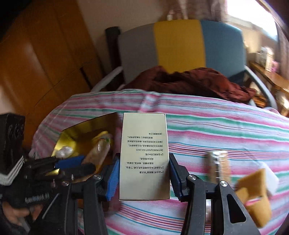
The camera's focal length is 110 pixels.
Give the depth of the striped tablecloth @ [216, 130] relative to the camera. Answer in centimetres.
26.0 cm.
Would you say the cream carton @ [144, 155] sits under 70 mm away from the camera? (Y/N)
N.
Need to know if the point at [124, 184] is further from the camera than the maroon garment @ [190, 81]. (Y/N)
N.
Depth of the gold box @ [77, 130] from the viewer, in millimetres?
371 mm.
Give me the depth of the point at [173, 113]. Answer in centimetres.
33.8 cm.
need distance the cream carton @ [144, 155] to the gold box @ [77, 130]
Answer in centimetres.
35.9 cm.
